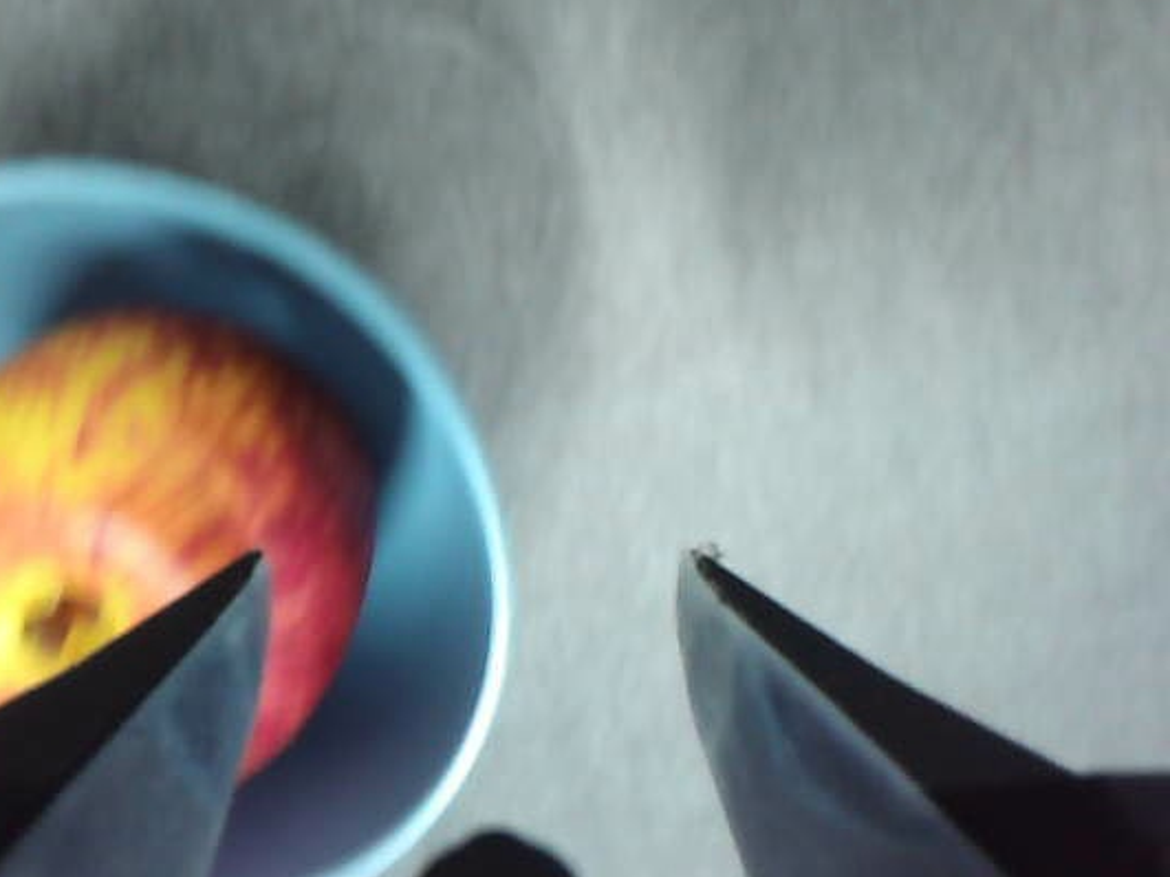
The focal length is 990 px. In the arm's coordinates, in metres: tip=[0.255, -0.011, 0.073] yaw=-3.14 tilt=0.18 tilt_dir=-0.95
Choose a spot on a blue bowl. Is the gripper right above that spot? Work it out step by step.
Blue bowl: at (421, 388)
Where the gripper would land: (501, 494)
Error right in the picture ~ -0.013 m
Error up in the picture ~ 0.018 m
Picture right, in the arm's axes = (cos(yaw), sin(yaw)) = (cos(-3.14), sin(-3.14)) = (-1.000, -0.002)
Picture up, in the arm's axes = (-sin(yaw), cos(yaw)) = (0.002, -1.000)
Move = error right * picture right + error up * picture up = -0.013 * (-1.000, -0.002) + 0.018 * (0.002, -1.000) = (0.013, -0.018) m
Goal = tip + move = (0.255, -0.011) + (0.013, -0.018) = (0.268, -0.029) m
Length of the move = sqrt(0.013**2 + (-0.018)**2) = 0.022 m
Lined up (within 0.02 m)? 0.022 >= 0.02, so no
